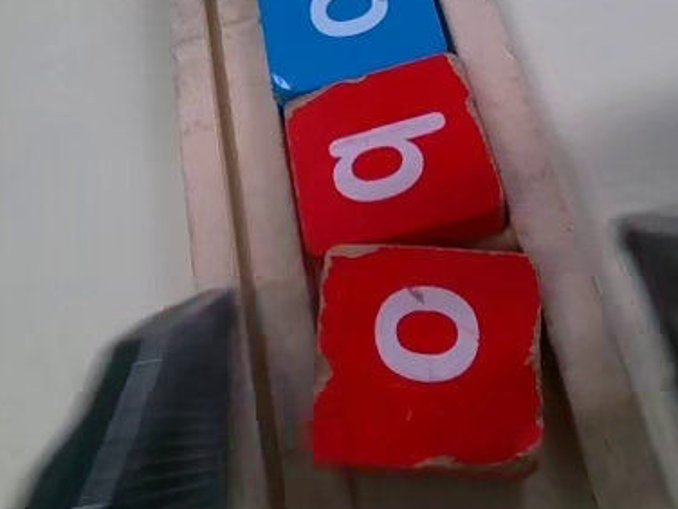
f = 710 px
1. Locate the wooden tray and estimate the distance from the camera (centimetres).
(201, 121), 12.2 cm
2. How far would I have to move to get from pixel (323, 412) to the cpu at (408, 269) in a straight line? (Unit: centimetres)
not in this picture
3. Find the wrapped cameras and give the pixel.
not in view
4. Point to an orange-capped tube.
no orange-capped tube in view
